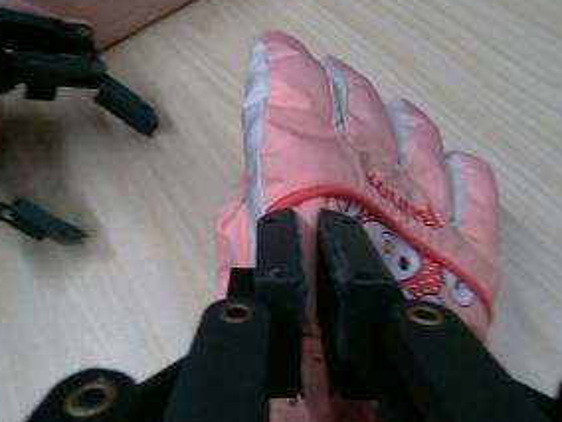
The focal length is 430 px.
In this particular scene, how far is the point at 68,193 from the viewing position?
26.7 centimetres

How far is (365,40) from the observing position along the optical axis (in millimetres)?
292

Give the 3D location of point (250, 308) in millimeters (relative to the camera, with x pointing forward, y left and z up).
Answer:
(69, 5, -16)

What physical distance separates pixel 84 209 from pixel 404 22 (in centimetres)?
24.3

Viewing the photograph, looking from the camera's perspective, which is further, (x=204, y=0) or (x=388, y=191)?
(x=204, y=0)

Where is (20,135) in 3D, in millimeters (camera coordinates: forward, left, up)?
(299, 187, 54)

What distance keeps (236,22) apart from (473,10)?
0.165 meters

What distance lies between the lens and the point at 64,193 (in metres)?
0.267

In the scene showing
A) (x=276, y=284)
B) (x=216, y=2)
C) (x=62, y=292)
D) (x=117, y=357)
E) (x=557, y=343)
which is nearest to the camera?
(x=276, y=284)

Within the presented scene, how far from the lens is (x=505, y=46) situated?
0.896 ft

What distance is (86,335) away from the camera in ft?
0.715

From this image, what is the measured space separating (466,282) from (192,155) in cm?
18.5

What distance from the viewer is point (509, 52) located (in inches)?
10.64

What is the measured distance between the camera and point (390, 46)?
286mm

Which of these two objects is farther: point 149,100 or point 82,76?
point 149,100

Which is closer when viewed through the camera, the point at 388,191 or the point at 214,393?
the point at 214,393

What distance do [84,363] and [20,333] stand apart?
0.044 metres

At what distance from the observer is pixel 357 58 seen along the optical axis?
11.20 inches

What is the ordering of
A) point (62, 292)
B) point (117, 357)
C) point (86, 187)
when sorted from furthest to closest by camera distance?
point (86, 187), point (62, 292), point (117, 357)

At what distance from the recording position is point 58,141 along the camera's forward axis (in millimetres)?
290

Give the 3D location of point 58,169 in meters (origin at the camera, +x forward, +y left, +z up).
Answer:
(0.278, 0.148, 0.028)

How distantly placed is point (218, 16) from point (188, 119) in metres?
0.102

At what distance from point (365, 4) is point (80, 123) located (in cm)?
21.9
